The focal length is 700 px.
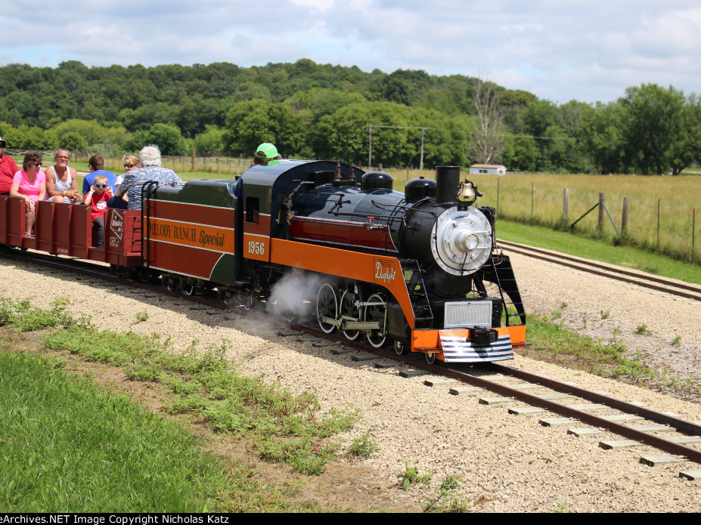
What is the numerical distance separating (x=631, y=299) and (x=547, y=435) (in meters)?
8.64

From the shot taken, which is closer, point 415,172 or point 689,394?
point 689,394

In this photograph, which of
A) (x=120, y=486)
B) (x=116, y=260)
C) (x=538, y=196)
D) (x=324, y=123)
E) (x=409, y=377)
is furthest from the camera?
(x=324, y=123)

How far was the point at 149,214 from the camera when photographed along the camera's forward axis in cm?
1364

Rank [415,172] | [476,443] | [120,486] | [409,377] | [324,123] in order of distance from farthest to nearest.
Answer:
[324,123] > [415,172] > [409,377] > [476,443] > [120,486]

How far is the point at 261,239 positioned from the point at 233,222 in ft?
2.29

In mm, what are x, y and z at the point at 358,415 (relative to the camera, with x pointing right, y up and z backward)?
(75, -1541, -7064)

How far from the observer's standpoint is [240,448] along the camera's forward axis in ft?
20.7

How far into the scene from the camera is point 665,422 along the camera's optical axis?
23.4ft

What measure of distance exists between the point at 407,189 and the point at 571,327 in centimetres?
484

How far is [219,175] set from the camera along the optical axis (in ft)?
143

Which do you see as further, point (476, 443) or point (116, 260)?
point (116, 260)

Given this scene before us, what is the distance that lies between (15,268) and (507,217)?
64.5ft

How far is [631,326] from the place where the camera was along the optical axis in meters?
12.2

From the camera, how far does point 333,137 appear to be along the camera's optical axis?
7379cm

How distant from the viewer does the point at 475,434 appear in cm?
659

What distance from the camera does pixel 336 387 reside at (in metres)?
8.01

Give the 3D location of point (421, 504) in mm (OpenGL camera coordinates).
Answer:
(531, -1808, -5266)

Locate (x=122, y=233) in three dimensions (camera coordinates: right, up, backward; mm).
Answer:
(-4441, 559, -13616)

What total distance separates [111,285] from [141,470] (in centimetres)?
931

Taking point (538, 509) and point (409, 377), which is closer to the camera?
point (538, 509)

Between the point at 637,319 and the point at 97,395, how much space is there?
31.5 feet

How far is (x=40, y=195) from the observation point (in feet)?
52.7
